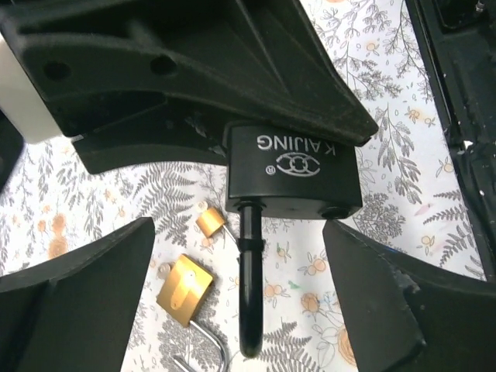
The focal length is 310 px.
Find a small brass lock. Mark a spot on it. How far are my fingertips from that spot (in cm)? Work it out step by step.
Where the fingertips would meet: at (239, 225), depth ≈ 14.9 cm
Small brass lock: at (183, 291), depth ≈ 34.4 cm
Ahead = object depth − fingertip depth = 34.4 − 14.9 = 19.5 cm
Right of the fingertips ≈ -6.5 cm
Down from the fingertips ≈ 9.8 cm
Total distance = √(ahead² + right² + down²) = √(19.5² + (-6.5)² + 9.8²) = 22.8 cm
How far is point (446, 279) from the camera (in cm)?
7.7
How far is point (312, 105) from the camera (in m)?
0.112
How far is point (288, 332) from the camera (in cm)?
30.9
